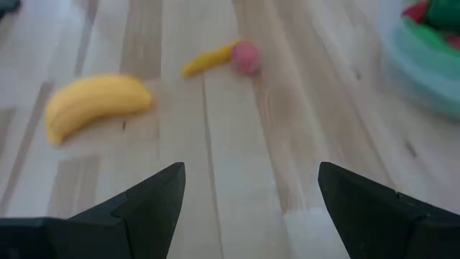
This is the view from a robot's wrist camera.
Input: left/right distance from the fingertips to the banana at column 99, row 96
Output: The lateral offset of the banana at column 99, row 96 from the gripper fingertips is 12.0 cm left.
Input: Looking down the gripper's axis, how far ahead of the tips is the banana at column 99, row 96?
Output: Projected onto the approach axis, the distance from the fingertips to the banana at column 99, row 96 comes to 9.6 cm.
